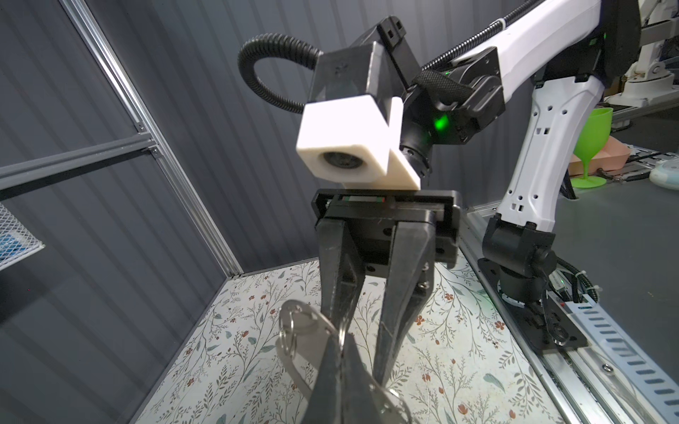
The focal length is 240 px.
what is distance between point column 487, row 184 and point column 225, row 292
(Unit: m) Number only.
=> 0.830
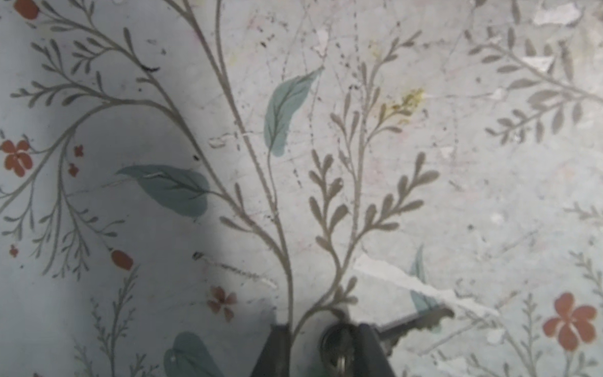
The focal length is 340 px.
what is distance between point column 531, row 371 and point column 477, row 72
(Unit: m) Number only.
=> 0.080
